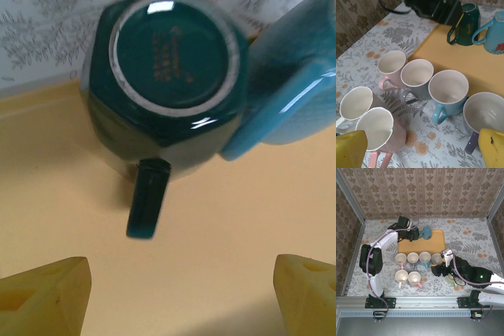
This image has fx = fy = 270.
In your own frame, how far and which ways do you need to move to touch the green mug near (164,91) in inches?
To get to the green mug near (164,91): 0.2 inches to the left, 2.1 inches up and 1.1 inches forward.
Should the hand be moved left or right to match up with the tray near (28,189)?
Confirmed: left.
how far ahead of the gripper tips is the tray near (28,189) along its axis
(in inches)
3.7 inches ahead.
